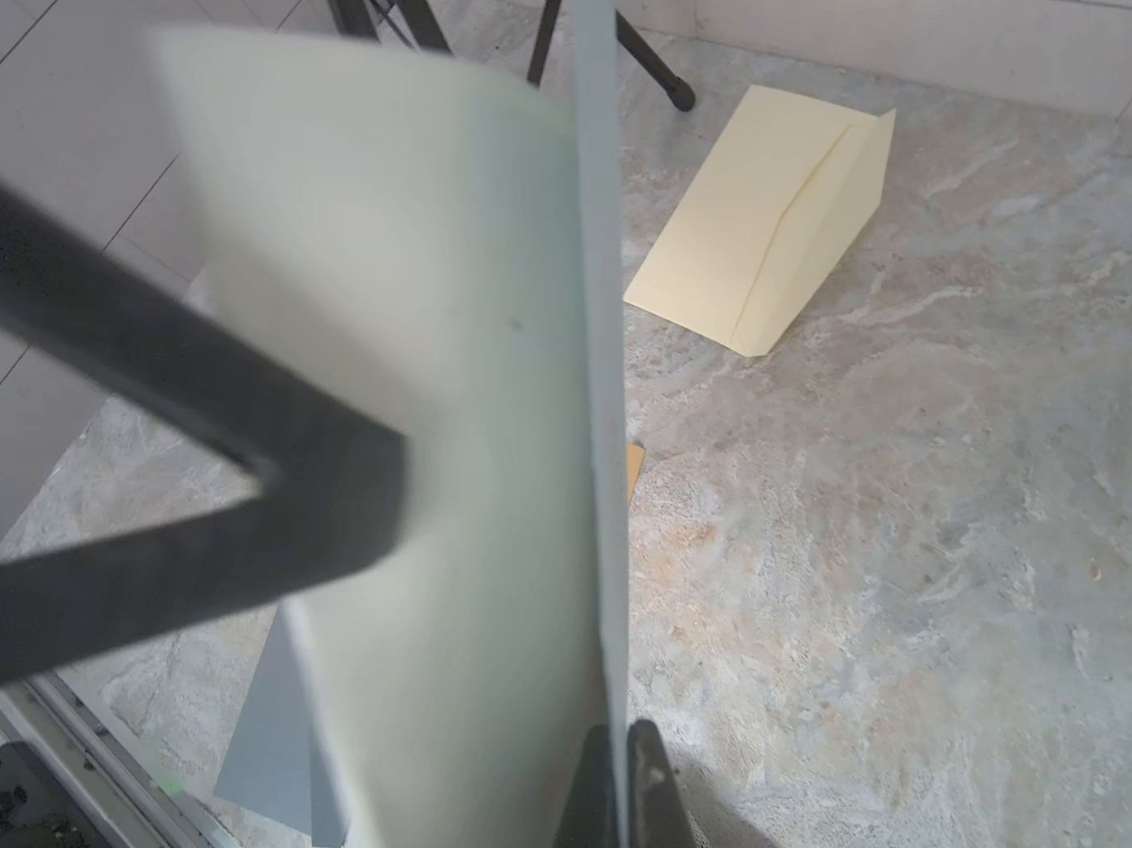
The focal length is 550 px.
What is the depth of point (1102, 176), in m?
0.390
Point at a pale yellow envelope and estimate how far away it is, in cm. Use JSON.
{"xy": [775, 231], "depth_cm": 43.1}
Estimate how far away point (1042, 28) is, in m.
0.375
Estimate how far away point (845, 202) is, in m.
0.427
